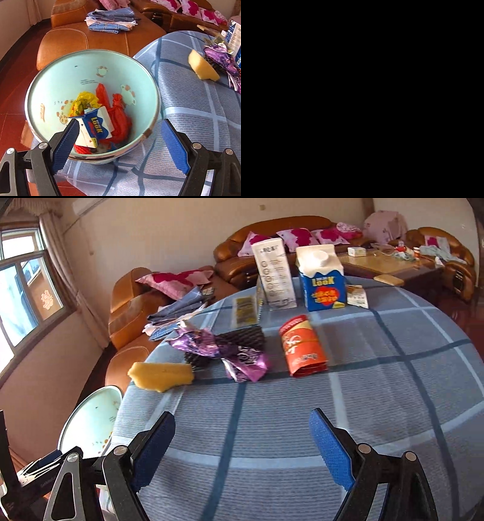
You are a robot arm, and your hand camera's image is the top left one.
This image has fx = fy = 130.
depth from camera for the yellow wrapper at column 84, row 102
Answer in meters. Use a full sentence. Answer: In this image, the depth of the yellow wrapper at column 84, row 102 is roughly 0.297 m.
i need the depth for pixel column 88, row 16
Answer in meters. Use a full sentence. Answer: The distance from the camera to pixel column 88, row 16 is 0.829 m.
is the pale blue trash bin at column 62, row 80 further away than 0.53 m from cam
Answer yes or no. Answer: no
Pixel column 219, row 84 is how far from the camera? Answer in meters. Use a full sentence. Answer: The distance between the lens and pixel column 219, row 84 is 0.205 m.
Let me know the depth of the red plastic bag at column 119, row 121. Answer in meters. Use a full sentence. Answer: The z-distance from the camera to the red plastic bag at column 119, row 121 is 0.306 m.
